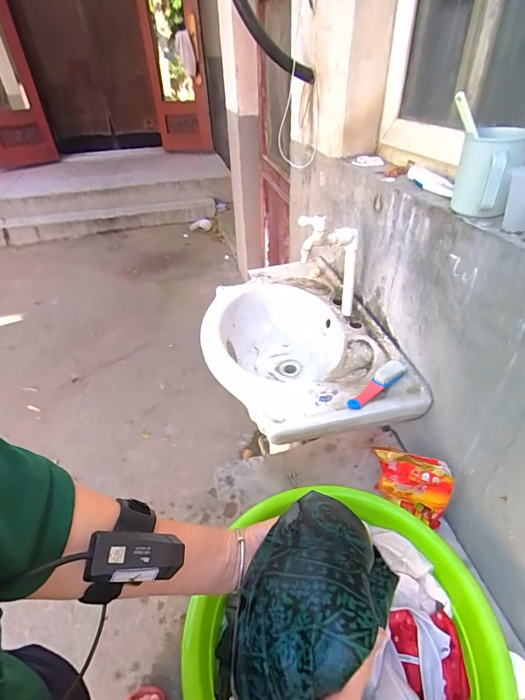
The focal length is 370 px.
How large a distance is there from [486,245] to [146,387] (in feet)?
5.654

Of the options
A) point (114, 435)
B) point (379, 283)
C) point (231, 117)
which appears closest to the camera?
point (379, 283)

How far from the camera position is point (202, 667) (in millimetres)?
503

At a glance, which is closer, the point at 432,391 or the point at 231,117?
the point at 432,391

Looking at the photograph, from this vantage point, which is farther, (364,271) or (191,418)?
(191,418)

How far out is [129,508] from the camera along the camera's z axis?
338mm

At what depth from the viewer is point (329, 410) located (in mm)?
708

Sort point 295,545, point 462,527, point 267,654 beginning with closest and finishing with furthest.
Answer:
1. point 267,654
2. point 295,545
3. point 462,527

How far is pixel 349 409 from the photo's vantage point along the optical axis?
2.295ft

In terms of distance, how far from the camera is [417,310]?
73.1 cm

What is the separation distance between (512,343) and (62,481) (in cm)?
56.9

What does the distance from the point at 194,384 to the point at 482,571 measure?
1446mm

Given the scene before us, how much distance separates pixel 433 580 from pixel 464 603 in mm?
53

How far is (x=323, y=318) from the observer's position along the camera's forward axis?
0.986m

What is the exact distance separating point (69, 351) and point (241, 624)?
214.7 cm

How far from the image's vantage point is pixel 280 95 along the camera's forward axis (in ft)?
4.768

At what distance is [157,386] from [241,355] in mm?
1047

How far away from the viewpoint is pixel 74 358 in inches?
82.72

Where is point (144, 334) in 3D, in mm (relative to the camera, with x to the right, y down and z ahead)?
(-720, -93, 2279)

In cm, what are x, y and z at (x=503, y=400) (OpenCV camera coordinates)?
(36.4, 7.7, 56.2)

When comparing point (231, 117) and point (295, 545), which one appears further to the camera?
point (231, 117)

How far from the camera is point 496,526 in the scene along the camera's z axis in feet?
2.009

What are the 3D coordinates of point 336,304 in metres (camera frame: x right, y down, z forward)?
(0.196, -0.120, 0.982)
